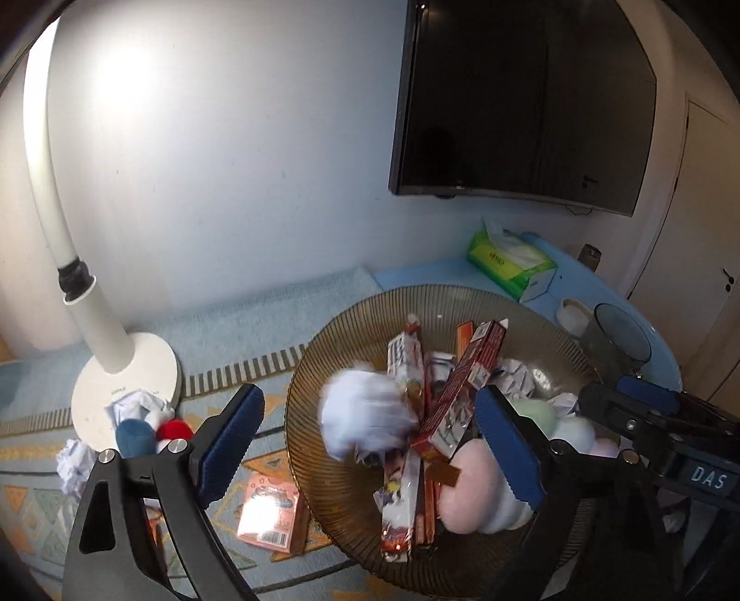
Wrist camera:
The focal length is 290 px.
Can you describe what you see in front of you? I see a big brownish glass bowl on a patterned cloth, holding crumpled white paper, narrow boxes and pastel-colored objects. A white lamp stands on the left, and a dark screen hangs on the wall above. On the right there is a blue surface with a green tissue box and a glass, and a pale door is beyond it.
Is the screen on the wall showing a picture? No, the screen is dark.
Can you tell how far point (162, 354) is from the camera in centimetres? About 24 centimetres from the camera.
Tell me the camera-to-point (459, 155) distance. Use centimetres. I'd say 23 centimetres.
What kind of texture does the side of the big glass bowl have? It has fine ridges running from the rim down toward the center.
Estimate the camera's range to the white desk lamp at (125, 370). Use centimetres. About 22 centimetres.
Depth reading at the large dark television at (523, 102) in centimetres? The depth is 21 centimetres.
